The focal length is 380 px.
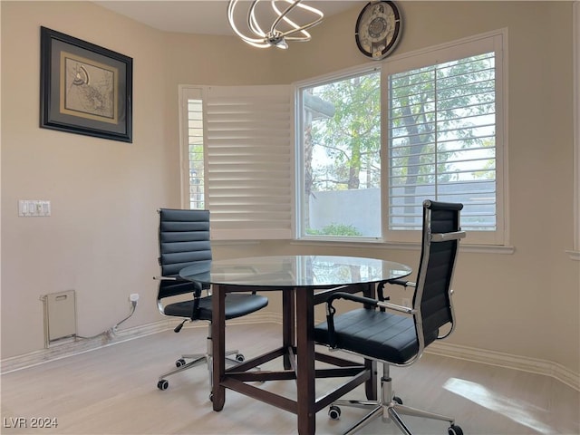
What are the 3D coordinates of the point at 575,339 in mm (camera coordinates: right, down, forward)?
(1685, 720, 2266)

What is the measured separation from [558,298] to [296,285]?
1.79m

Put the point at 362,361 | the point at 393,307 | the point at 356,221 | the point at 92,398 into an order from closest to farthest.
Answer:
the point at 393,307, the point at 92,398, the point at 362,361, the point at 356,221

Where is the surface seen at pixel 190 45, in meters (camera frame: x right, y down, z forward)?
(-0.93, -1.61, 3.60)

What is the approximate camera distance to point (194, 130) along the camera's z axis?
362 centimetres

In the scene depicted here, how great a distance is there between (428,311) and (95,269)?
102 inches

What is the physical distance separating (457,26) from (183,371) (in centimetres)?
301

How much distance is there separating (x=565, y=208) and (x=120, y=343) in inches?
132

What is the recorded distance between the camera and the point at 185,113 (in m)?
3.60

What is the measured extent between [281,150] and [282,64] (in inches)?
33.2

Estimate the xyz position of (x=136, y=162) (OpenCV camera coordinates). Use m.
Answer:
(-1.34, -0.48, 3.35)

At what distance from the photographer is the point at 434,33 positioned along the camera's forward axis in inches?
111

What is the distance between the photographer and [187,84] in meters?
3.60

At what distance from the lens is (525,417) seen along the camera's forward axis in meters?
1.92

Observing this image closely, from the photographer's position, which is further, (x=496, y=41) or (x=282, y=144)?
(x=282, y=144)

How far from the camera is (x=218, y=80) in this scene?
3.65 meters

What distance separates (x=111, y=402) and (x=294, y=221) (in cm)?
205

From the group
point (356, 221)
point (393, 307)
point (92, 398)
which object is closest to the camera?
point (393, 307)

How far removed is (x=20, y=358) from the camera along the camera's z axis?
2.63 meters

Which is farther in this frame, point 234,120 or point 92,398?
point 234,120

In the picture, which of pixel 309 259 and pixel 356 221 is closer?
pixel 309 259

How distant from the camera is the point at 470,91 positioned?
2.66m

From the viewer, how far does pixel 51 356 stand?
9.12 ft
